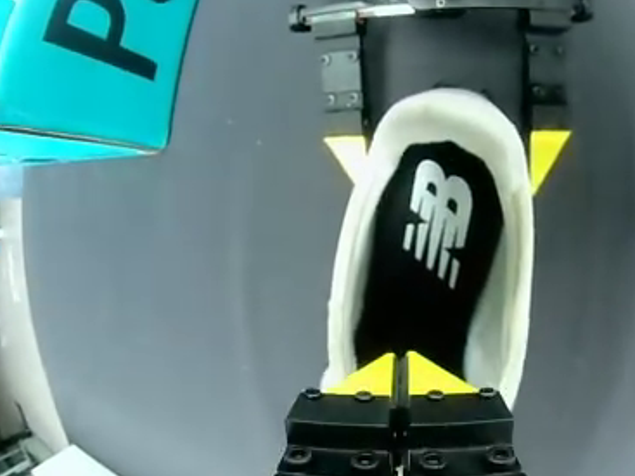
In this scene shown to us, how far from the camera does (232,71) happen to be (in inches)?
9.58

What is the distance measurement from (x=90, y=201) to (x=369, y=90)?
27.9 centimetres

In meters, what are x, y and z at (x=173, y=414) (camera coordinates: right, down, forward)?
(-0.142, 0.162, 0.296)

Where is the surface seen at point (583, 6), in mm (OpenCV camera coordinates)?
(115, -107, 108)

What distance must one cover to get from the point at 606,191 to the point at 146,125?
12.42 inches

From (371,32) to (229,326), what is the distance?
0.737ft

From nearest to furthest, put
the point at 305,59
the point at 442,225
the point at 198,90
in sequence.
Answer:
the point at 442,225, the point at 305,59, the point at 198,90

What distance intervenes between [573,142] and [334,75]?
0.145 m

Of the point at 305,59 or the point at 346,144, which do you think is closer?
the point at 346,144

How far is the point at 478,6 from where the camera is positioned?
12.1 centimetres

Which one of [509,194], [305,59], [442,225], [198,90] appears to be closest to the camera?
[509,194]

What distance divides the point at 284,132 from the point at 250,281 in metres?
0.102

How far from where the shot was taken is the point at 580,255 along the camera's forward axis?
6.95 inches

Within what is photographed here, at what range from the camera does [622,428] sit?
0.170 m

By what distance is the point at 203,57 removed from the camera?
0.826ft

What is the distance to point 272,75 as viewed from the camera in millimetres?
233

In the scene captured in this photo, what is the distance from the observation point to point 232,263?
0.831ft

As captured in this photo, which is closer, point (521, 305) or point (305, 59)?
point (521, 305)

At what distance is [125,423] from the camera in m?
0.330

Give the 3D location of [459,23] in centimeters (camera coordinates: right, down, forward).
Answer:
(8.3, -13.6, 18.9)

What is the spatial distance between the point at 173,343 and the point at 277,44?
0.798ft

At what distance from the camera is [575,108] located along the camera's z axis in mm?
170

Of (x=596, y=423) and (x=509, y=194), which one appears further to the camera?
(x=596, y=423)
